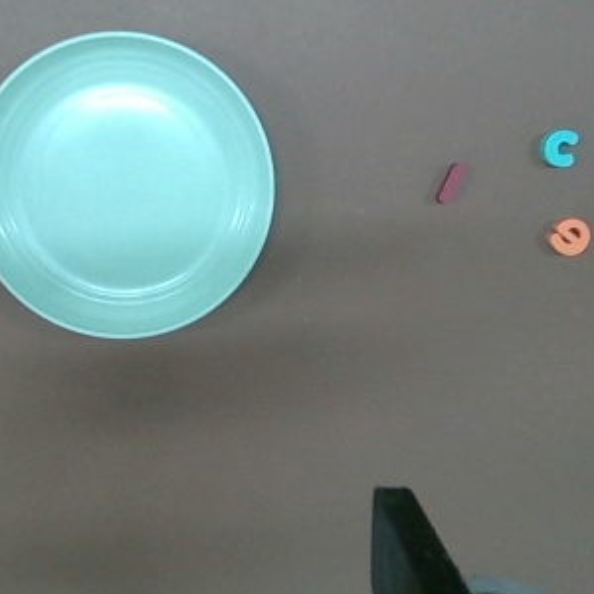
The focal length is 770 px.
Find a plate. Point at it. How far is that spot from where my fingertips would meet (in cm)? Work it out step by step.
Where the fingertips would meet: at (148, 504), depth ≈ 16.4 cm
Plate: at (117, 165), depth ≈ 50.7 cm
Ahead = object depth - fingertip depth = 50.7 - 16.4 = 34.3 cm
Right of the fingertips ≈ -4.1 cm
Down from the fingertips ≈ -9.5 cm
Straight-line distance = √(ahead² + right² + down²) = √(34.3² + (-4.1)² + (-9.5)²) = 35.8 cm
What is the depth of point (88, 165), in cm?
50.7
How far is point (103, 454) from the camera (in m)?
0.541
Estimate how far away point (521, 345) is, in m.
0.534
